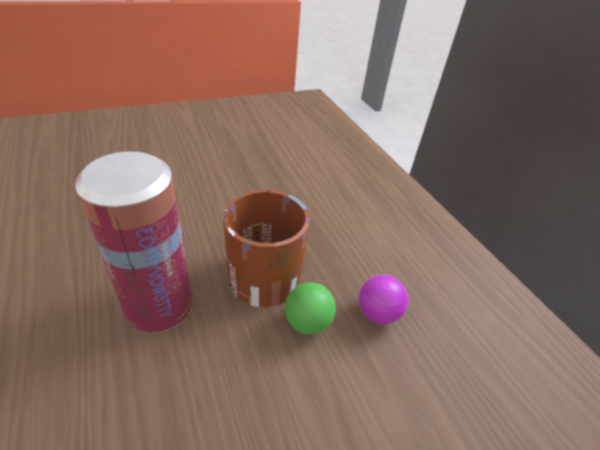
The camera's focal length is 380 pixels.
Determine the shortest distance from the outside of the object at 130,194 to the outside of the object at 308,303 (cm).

7.6

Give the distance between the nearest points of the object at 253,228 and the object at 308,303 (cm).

0.7

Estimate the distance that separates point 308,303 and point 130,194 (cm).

14.5

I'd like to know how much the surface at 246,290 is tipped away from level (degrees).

88

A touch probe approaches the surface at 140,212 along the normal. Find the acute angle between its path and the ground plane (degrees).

0

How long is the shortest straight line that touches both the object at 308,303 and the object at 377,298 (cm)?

2.2

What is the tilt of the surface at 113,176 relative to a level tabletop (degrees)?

0

